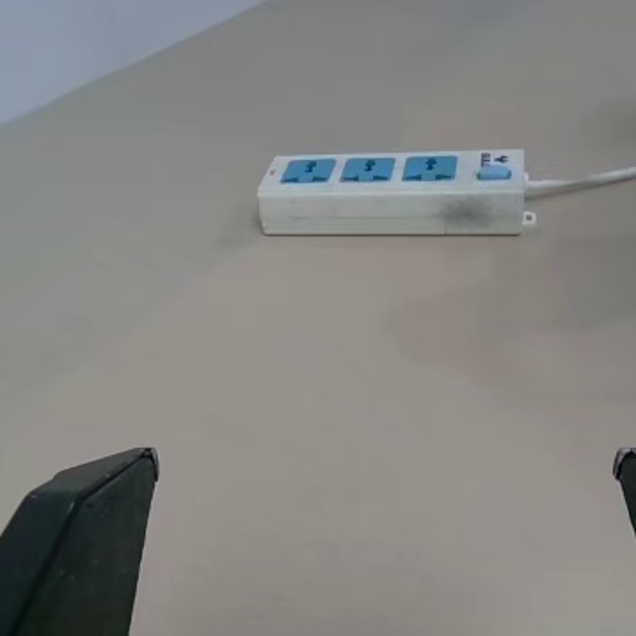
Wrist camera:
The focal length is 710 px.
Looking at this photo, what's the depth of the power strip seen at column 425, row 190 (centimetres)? 43.4
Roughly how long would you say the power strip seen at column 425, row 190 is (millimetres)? 170
